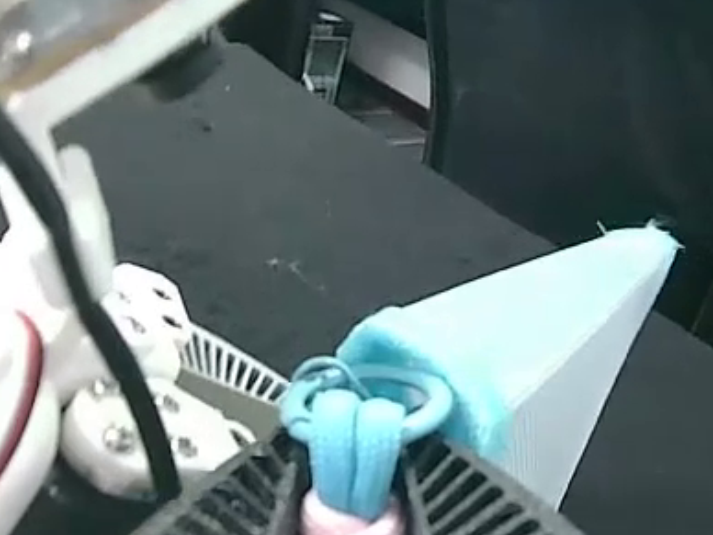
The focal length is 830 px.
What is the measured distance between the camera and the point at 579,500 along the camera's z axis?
0.33 meters

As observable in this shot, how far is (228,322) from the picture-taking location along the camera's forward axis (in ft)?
1.23

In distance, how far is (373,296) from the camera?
0.42m

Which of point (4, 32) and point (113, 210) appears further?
point (113, 210)

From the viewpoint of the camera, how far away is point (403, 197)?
521 millimetres

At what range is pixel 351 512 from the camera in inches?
4.38

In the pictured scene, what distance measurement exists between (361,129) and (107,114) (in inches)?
6.76

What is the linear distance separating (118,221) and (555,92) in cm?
43.5

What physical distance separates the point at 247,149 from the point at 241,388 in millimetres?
332

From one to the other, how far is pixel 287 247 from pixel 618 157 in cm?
37.9

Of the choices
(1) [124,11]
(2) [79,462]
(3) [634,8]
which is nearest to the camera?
(1) [124,11]

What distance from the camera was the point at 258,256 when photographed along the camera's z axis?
427mm

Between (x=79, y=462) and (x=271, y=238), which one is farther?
(x=271, y=238)

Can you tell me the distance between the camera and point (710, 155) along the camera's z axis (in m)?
0.65

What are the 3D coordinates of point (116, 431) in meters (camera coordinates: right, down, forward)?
(-0.039, 0.026, 0.136)

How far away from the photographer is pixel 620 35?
2.117 feet

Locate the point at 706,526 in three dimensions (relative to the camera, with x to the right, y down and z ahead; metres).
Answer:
(0.145, 0.107, 0.334)

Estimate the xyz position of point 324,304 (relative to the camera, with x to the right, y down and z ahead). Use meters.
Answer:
(-0.016, 0.018, 0.404)

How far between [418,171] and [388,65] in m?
1.88

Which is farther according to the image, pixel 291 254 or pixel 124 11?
pixel 291 254

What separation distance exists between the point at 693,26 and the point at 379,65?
6.015 ft

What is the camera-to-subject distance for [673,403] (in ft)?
1.32

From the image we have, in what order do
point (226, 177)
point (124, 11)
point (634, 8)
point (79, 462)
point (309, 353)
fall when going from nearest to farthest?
1. point (124, 11)
2. point (79, 462)
3. point (309, 353)
4. point (226, 177)
5. point (634, 8)
